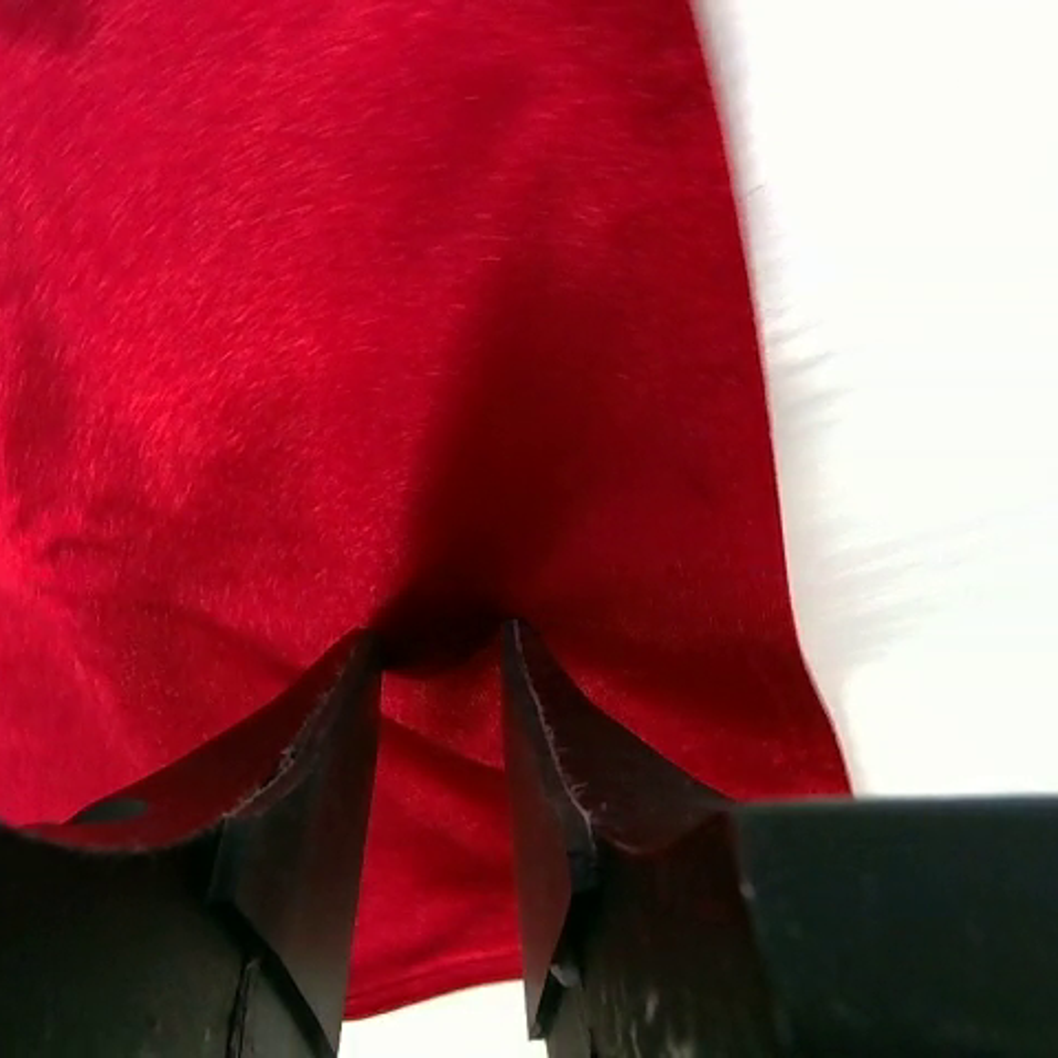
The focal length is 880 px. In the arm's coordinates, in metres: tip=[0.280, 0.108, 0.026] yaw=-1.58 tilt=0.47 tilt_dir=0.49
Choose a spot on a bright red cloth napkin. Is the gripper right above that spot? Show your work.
Bright red cloth napkin: at (212, 336)
Spot straight below the gripper: (444, 636)
Gap right in the image ≈ -0.035 m
Gap up in the image ≈ 0.052 m
Image right, in the arm's axes = (cos(yaw), sin(yaw)) = (cos(-1.58), sin(-1.58)) = (-0.009, -1.000)
Image up, in the arm's axes = (-sin(yaw), cos(yaw)) = (1.000, -0.009)
Move = gap right × image right + gap up × image up = -0.035 × (-0.009, -1.000) + 0.052 × (1.000, -0.009) = (0.052, 0.035) m
Goal = tip + move = (0.280, 0.108) + (0.052, 0.035) = (0.332, 0.143) m
Distance to move = √(0.052² + 0.035²) = 0.063 m
Lined up (within 0.02 m)? 0.063 ≥ 0.02, so no
